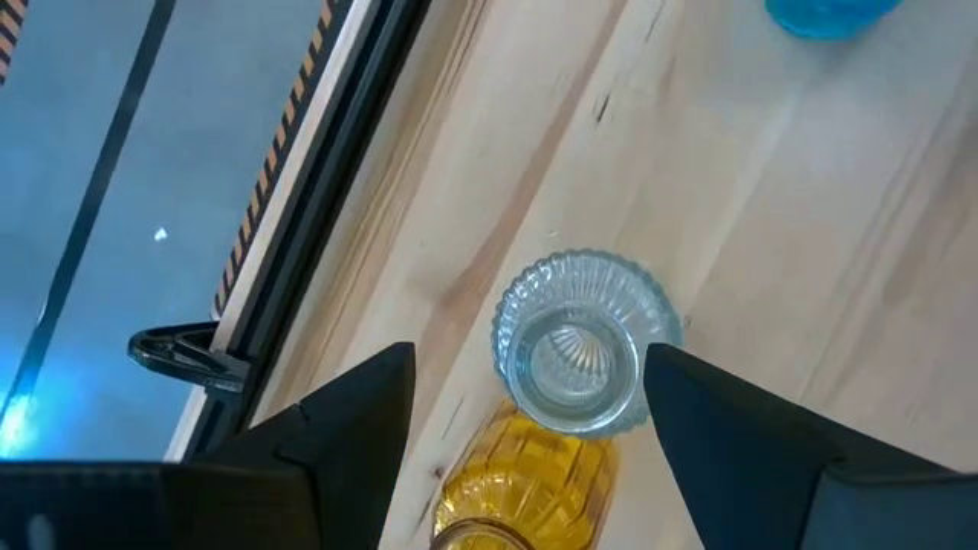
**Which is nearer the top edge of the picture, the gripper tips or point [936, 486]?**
the gripper tips

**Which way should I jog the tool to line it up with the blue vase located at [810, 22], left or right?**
right

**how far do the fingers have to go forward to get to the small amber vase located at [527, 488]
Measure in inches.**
1.0 in

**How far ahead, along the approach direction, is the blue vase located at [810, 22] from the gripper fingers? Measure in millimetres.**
128 mm

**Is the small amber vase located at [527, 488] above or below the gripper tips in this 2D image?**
below

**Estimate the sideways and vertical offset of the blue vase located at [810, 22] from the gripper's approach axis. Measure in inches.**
4.7 in right and 3.4 in up

